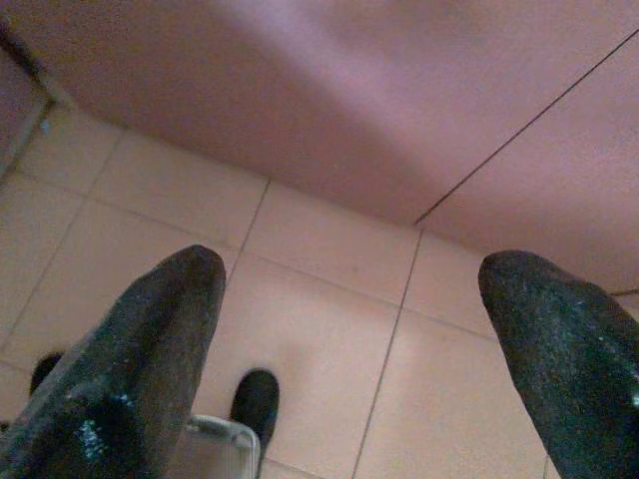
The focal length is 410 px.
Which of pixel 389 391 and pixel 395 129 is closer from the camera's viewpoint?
pixel 395 129

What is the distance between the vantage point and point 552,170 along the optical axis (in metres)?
0.420

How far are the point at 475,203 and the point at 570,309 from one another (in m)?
0.508

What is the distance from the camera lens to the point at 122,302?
7.0 centimetres

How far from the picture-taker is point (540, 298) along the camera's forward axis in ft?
0.248

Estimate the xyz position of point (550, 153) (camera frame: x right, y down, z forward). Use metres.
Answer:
(0.229, -0.081, 0.395)

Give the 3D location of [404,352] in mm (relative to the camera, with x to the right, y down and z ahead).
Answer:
(147, 202, 688)

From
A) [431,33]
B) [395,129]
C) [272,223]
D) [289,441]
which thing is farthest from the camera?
[272,223]

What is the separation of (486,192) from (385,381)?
14.10 inches

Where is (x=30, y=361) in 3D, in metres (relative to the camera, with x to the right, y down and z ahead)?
(-0.466, 0.204, 0.643)

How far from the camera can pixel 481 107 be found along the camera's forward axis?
1.190ft

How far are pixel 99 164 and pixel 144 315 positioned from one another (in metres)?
0.807

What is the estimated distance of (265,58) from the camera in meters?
0.409

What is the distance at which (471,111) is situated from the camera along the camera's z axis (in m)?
0.374

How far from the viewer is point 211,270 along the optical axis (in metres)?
0.091

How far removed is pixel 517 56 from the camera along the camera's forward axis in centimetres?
29.5

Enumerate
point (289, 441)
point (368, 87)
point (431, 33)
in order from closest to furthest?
point (431, 33) → point (368, 87) → point (289, 441)

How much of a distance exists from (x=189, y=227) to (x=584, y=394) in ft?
2.343

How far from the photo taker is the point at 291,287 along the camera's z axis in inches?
27.64

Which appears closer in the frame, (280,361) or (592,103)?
(592,103)

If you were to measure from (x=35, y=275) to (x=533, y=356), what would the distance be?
0.803 m

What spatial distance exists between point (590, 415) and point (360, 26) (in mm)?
323

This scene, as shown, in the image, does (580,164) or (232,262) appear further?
(232,262)
